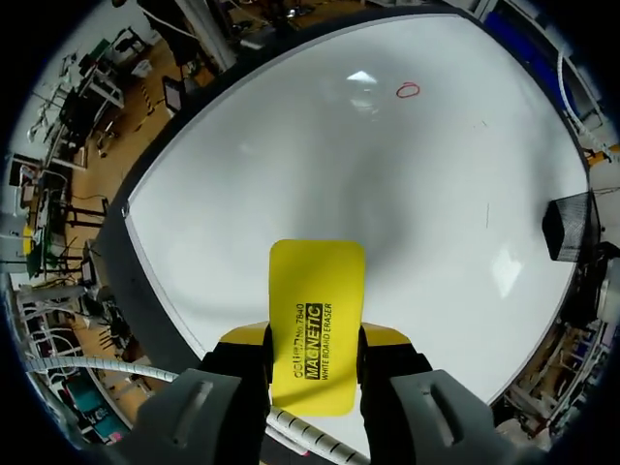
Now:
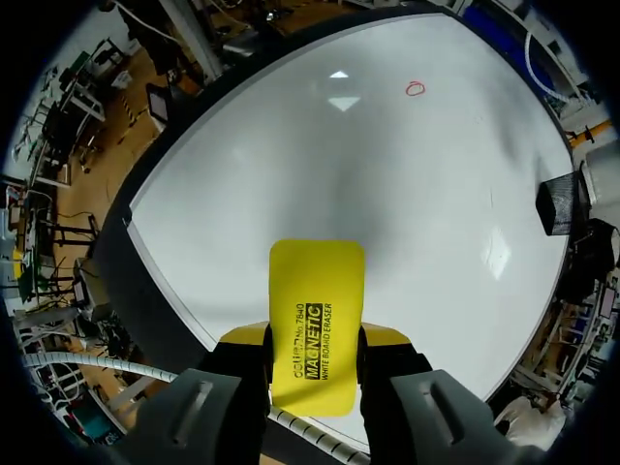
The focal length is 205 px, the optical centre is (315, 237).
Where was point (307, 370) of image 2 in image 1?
moved
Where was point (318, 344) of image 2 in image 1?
moved
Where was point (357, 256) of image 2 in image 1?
moved
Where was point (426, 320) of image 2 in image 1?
hidden
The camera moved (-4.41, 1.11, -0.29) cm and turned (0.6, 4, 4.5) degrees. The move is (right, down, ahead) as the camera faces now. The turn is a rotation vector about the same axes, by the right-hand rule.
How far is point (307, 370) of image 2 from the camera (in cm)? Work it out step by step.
Match in image 1: it moved, so can't triangulate
Depth ≈ 8.4 cm
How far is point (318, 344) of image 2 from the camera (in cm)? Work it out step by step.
Match in image 1: it moved, so can't triangulate
Depth ≈ 8.6 cm
